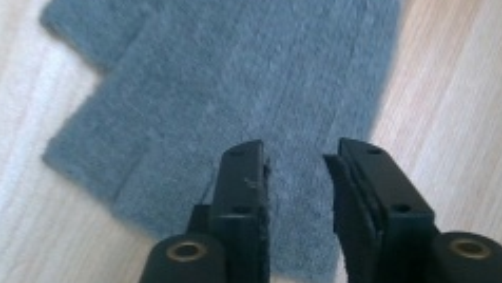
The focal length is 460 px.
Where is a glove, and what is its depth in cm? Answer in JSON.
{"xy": [245, 51], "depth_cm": 14.1}
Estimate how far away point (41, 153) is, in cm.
14.0
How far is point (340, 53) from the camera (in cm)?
14.7
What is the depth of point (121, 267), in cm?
14.0
